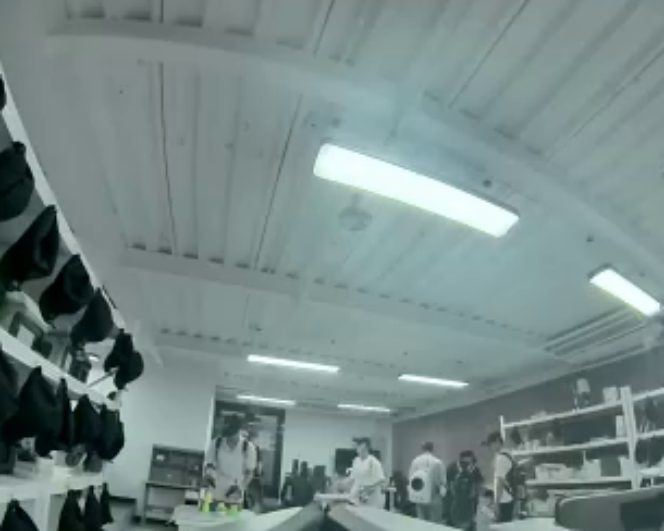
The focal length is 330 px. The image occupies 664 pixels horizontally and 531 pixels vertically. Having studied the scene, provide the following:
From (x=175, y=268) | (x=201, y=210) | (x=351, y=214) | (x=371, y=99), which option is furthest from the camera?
(x=175, y=268)

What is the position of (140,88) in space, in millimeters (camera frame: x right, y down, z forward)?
(-977, -987, 1565)

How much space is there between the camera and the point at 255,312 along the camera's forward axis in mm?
3633

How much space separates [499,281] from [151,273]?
10.926 ft

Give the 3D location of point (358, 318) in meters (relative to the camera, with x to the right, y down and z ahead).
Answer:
(0.297, 0.590, 3.658)

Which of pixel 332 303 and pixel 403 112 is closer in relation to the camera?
pixel 403 112

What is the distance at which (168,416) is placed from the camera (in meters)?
4.002

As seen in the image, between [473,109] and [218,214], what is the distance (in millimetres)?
1779

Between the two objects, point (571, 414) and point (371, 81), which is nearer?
point (371, 81)

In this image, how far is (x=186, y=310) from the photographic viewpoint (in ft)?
11.868

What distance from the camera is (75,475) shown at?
3.418 ft

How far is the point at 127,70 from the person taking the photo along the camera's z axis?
147.3 cm

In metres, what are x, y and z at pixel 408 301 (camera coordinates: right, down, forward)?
(0.786, 0.353, 3.348)

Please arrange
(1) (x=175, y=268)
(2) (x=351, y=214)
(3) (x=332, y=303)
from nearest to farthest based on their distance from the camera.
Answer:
(2) (x=351, y=214)
(1) (x=175, y=268)
(3) (x=332, y=303)

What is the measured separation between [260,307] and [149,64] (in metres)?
2.571

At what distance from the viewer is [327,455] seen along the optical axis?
410.5 centimetres

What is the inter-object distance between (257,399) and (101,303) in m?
3.491

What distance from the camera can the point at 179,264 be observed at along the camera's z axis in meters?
2.775

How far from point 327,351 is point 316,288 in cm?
170.0

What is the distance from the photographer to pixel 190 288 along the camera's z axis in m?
3.224

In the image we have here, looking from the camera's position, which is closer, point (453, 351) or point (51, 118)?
point (51, 118)

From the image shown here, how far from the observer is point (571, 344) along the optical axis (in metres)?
3.613

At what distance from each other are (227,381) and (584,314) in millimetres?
4651
